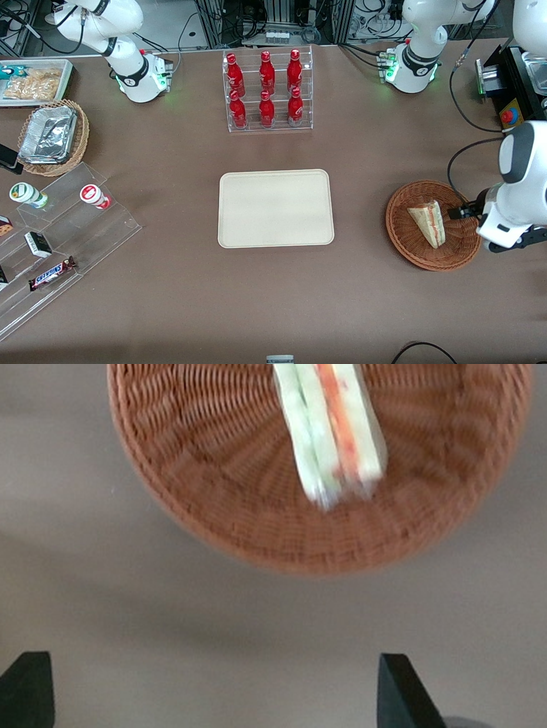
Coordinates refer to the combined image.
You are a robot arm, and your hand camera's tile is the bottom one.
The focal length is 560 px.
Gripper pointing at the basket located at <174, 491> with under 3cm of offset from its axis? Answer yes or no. No
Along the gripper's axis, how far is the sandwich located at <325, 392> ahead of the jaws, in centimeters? Approximately 20.1cm
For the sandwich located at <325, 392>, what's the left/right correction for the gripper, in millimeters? Right: 53mm
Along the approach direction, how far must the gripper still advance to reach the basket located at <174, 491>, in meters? Approximately 0.283m
